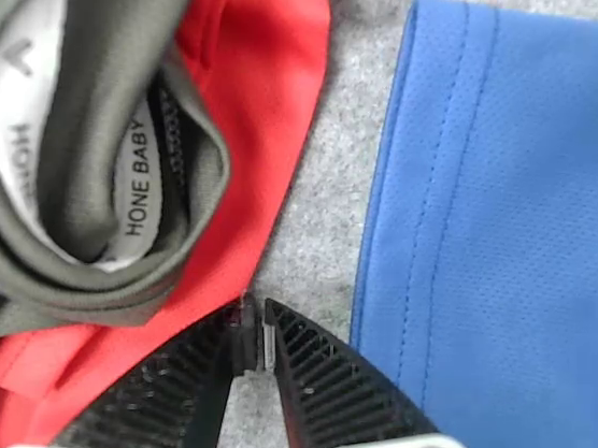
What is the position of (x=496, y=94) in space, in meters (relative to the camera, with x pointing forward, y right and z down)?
(0.118, 0.046, -0.030)

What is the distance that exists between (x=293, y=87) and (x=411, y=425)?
2.99 inches

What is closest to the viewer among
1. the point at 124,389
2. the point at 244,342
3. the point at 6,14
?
the point at 6,14

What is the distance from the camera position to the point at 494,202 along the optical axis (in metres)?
0.122

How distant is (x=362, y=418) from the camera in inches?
3.30

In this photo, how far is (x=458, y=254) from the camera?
0.122 meters

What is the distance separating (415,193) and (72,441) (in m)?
0.088

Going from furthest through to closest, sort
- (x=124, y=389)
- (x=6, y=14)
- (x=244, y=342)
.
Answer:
(x=244, y=342)
(x=124, y=389)
(x=6, y=14)

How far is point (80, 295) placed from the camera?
0.081 metres

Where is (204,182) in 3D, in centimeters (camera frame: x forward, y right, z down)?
(9.6, -1.9, -0.8)

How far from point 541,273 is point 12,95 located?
0.117 meters

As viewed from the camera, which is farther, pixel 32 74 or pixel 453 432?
pixel 453 432

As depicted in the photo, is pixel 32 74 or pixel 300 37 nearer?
pixel 32 74

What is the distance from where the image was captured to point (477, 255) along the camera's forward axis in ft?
0.399

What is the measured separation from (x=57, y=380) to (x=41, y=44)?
84mm

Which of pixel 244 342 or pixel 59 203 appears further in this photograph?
pixel 244 342

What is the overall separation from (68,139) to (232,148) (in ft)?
0.147

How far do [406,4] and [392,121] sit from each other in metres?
0.029

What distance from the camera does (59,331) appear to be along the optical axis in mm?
112

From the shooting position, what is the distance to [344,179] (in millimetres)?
122

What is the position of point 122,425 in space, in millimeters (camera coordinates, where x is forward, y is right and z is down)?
(80, -29, 34)

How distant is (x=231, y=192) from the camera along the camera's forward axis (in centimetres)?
11.7

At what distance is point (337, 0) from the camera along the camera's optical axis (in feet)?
0.396
